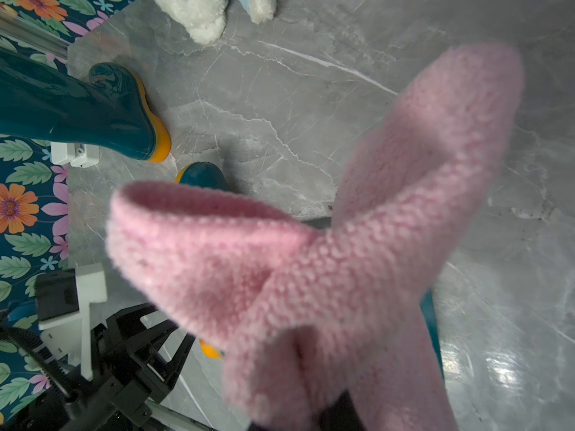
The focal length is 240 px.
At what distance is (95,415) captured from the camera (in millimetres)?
229

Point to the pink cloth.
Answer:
(316, 261)

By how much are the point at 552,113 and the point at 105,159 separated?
705 mm

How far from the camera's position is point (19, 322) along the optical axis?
0.59 metres

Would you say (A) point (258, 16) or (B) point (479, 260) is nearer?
(B) point (479, 260)

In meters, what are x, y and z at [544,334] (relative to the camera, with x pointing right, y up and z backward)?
(0.218, -0.095, -0.197)

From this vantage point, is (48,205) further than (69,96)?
Yes

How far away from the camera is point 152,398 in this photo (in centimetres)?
24.7

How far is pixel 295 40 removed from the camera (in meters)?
0.31

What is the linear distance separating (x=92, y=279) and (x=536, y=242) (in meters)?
0.40

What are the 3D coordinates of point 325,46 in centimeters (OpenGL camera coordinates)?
(4.7, 19.3, -29.0)

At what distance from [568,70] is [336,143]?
20.2 cm

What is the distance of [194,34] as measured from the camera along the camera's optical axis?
366 millimetres

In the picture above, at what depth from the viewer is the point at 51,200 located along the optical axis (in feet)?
2.08

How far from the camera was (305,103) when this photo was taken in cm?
30.5

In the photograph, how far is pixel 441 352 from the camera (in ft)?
0.77

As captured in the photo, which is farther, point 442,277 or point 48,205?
point 48,205

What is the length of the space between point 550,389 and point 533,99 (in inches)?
9.08
